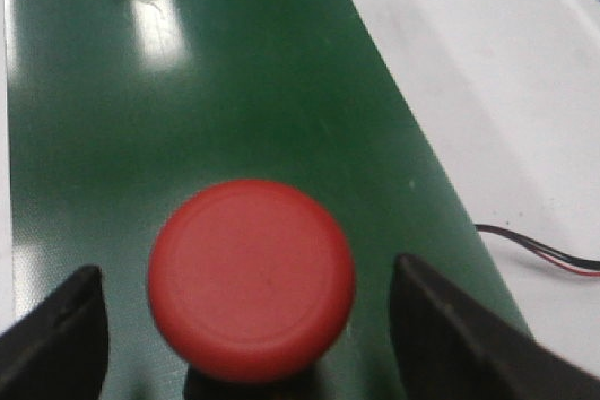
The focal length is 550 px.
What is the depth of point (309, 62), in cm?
22.4
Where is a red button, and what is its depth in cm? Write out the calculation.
Location: (252, 268)
Edge pixels: (148, 281), (354, 281)
Apparent size = 354 - 148 = 206 px
Actual size ~ 4.1 cm
Distance = focal length * actual size / apparent size = 550 * 4.1 / 206 = 10.9 cm
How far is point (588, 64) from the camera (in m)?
0.31
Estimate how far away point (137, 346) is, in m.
0.17
